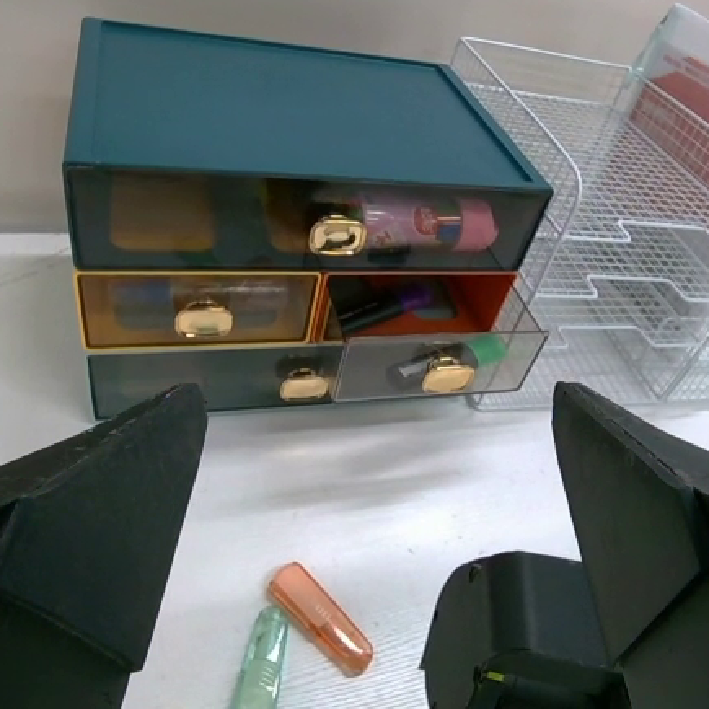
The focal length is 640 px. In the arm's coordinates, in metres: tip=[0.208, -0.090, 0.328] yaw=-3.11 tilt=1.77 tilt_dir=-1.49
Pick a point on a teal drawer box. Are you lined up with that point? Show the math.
Teal drawer box: at (281, 106)
Going straight down, the gripper lands: below the image
Gap right in the image ≈ -0.065 m
Gap up in the image ≈ 0.362 m
Image right, in the arm's axes = (cos(yaw), sin(yaw)) = (cos(-3.11), sin(-3.11)) = (-1.000, -0.032)
Image up, in the arm's axes = (-sin(yaw), cos(yaw)) = (0.032, -1.000)
Move = gap right × image right + gap up × image up = -0.065 × (-1.000, -0.032) + 0.362 × (0.032, -1.000) = (0.077, -0.360) m
New position = tip + move = (0.208, -0.090) + (0.077, -0.360) = (0.285, -0.450) m
Distance to move = √(0.077² + (-0.360)²) = 0.368 m
Lined up (within 0.02 m)? 0.368 ≥ 0.02, so no
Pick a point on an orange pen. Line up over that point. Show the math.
Orange pen: at (318, 618)
Going straight down, the gripper lands: below the image
Gap right in the image ≈ 0.021 m
Gap up in the image ≈ 0.096 m
Image right, in the arm's axes = (cos(yaw), sin(yaw)) = (cos(-3.11), sin(-3.11)) = (-1.000, -0.032)
Image up, in the arm's axes = (-sin(yaw), cos(yaw)) = (0.032, -1.000)
Move = gap right × image right + gap up × image up = 0.021 × (-1.000, -0.032) + 0.096 × (0.032, -1.000) = (-0.018, -0.097) m
New position = tip + move = (0.208, -0.090) + (-0.018, -0.097) = (0.190, -0.187) m
Distance to move = √((-0.018)² + (-0.097)²) = 0.099 m
Lined up to begin with (within 0.02 m)? 0.099 ≥ 0.02, so no
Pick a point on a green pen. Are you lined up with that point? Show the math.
Green pen: at (259, 660)
Going straight down, the gripper lands: below the image
Gap right in the image ≈ -0.012 m
Gap up in the image ≈ 0.065 m
Image right, in the arm's axes = (cos(yaw), sin(yaw)) = (cos(-3.11), sin(-3.11)) = (-1.000, -0.032)
Image up, in the arm's axes = (-sin(yaw), cos(yaw)) = (0.032, -1.000)
Move = gap right × image right + gap up × image up = -0.012 × (-1.000, -0.032) + 0.065 × (0.032, -1.000) = (0.014, -0.065) m
New position = tip + move = (0.208, -0.090) + (0.014, -0.065) = (0.222, -0.155) m
Distance to move = √(0.014² + (-0.065)²) = 0.066 m
Lined up (within 0.02 m)? 0.066 ≥ 0.02, so no
